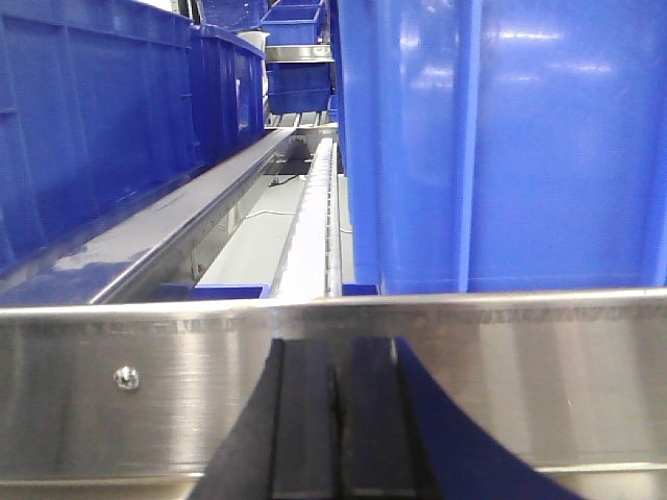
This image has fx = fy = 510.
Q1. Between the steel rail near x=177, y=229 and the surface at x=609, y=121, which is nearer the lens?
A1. The surface at x=609, y=121 is closer to the camera.

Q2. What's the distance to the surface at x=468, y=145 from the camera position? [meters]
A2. 0.187 metres.

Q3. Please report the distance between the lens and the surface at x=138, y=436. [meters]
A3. 0.197 metres, roughly.

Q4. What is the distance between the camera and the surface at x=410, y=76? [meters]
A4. It's 0.186 metres away.

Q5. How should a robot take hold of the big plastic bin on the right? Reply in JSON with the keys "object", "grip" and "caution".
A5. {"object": "large blue plastic bin", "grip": "hold it firmly by a rim or edge and keep it level", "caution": "avoid hitting the metal rail in front of it"}

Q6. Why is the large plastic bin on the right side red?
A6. The large plastic bin on the right is blue, not red.

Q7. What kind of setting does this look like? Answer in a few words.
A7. A metal rack holding plastic bins

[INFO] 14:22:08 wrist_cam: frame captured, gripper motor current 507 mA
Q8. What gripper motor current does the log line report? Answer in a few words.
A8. 507 mA

